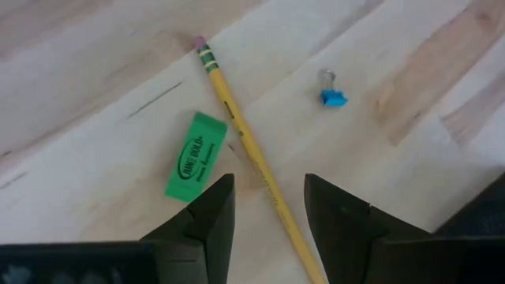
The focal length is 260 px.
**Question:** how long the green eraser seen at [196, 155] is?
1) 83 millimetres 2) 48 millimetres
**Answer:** 2) 48 millimetres

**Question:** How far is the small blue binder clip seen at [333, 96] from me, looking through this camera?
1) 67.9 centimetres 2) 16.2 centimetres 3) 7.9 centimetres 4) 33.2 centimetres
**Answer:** 2) 16.2 centimetres

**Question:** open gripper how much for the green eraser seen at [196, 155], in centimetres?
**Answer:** 1.9 centimetres

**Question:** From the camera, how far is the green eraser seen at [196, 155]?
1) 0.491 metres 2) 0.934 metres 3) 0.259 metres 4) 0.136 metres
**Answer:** 4) 0.136 metres

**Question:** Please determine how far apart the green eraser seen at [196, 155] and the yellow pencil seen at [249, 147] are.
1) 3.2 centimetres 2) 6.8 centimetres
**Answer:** 1) 3.2 centimetres

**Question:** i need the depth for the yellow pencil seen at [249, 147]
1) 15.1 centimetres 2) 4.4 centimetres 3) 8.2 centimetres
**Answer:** 1) 15.1 centimetres

